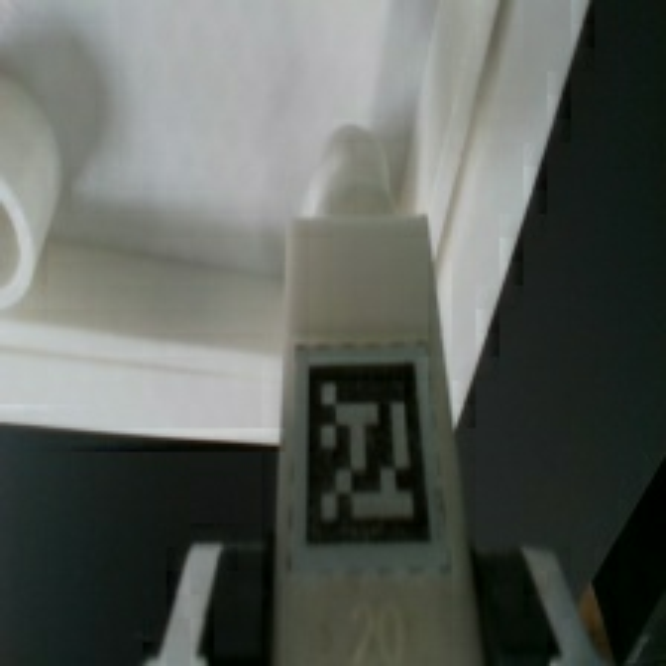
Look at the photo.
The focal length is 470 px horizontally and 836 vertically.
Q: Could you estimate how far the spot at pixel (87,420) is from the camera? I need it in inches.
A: Approximately 6.8 in.
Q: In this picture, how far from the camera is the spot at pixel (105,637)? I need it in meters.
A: 0.284 m from the camera.
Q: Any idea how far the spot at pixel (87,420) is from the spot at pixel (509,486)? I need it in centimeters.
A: About 20.8 cm apart.
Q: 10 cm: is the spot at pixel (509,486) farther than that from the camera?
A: Yes.
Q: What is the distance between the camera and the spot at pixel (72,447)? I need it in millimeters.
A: It's about 216 mm away.
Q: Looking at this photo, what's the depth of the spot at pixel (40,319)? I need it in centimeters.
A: 15.6 cm or so.
